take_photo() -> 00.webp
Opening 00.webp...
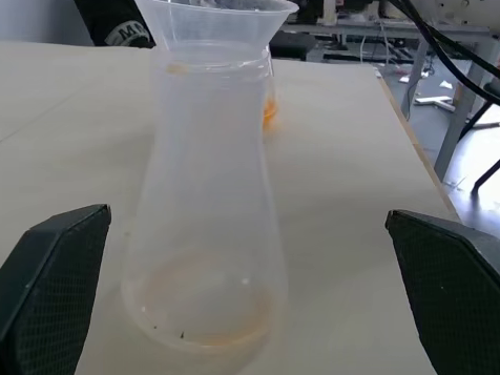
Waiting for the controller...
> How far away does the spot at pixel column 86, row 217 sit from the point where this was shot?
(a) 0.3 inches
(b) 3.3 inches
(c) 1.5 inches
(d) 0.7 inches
(b) 3.3 inches
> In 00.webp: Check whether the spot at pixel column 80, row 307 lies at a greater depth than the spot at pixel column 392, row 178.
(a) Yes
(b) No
(b) No
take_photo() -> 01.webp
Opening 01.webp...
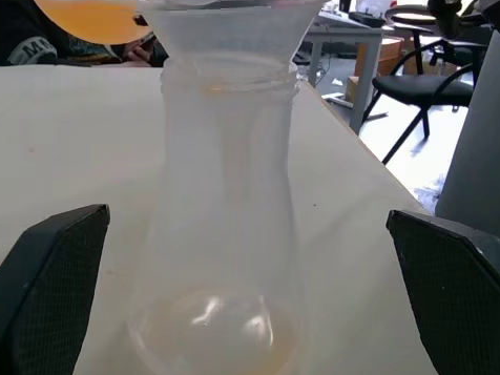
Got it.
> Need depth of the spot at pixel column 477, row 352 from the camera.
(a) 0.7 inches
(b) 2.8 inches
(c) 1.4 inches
(b) 2.8 inches
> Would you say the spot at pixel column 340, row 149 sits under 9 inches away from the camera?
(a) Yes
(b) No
(b) No
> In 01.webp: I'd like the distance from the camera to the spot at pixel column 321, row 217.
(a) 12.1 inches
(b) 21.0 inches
(a) 12.1 inches
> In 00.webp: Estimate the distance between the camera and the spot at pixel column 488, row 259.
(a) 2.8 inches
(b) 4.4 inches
(a) 2.8 inches
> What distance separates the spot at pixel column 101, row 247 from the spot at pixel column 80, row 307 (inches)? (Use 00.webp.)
0.7 inches
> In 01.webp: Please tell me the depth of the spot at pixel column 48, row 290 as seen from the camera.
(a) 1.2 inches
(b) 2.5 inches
(b) 2.5 inches
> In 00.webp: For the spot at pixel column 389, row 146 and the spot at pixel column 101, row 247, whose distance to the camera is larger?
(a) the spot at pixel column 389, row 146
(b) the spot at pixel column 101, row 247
(a) the spot at pixel column 389, row 146
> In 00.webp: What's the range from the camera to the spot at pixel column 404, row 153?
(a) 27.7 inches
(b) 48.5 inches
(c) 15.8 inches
(c) 15.8 inches
